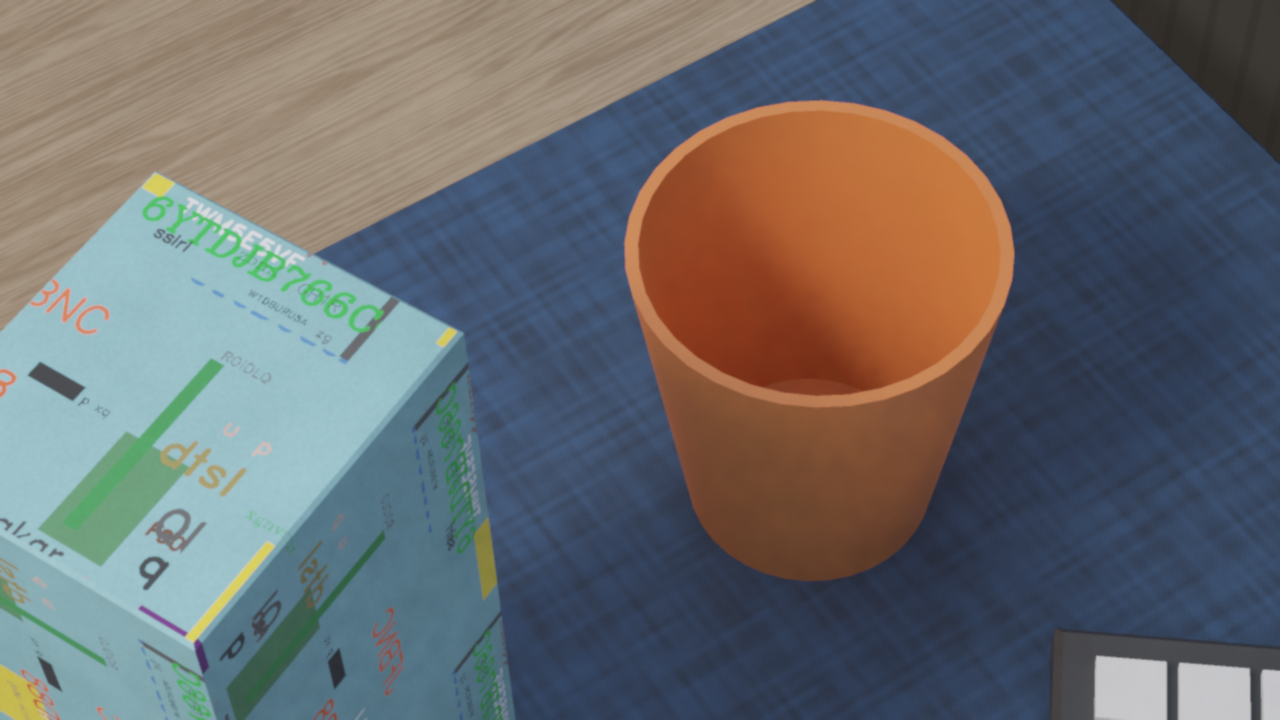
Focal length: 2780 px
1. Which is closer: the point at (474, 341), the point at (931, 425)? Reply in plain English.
The closer one is the point at (931, 425).
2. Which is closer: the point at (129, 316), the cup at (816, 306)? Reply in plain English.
The closer one is the point at (129, 316).
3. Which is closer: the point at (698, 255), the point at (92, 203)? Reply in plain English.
The closer one is the point at (698, 255).
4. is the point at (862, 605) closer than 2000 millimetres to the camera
Yes
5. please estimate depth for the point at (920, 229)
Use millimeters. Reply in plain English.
Looks like 656 millimetres.
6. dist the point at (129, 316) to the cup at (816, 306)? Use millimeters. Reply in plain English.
That's roughly 248 millimetres.
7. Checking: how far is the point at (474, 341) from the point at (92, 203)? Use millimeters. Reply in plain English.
roughly 861 millimetres
